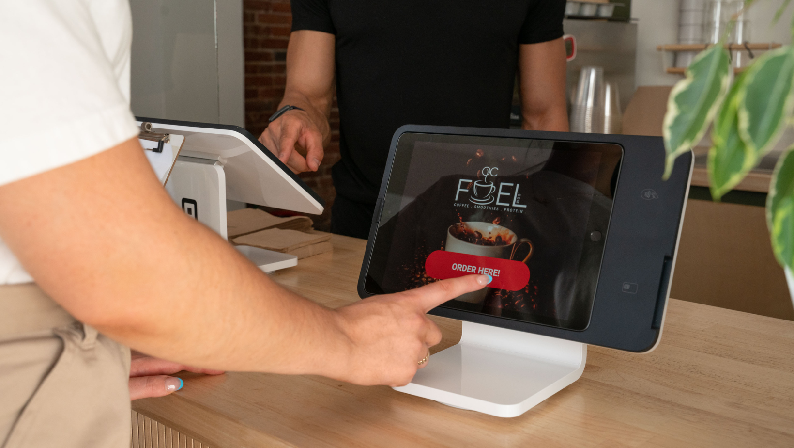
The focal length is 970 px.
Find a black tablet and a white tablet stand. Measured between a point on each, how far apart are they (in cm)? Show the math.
Black tablet: pixel (532, 228), depth ≈ 89.9 cm
White tablet stand: pixel (498, 371), depth ≈ 88.7 cm
Difference across the image ≈ 13.5 cm
Depth difference = 89.9 - 88.7 = 1.2 cm
Distance = sqrt(difference across the image^2 + depth difference^2) = sqrt(13.5^2 + 1.2^2) = 13.6 cm
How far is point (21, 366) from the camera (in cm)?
70.1
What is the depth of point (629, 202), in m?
0.868
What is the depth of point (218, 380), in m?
0.913
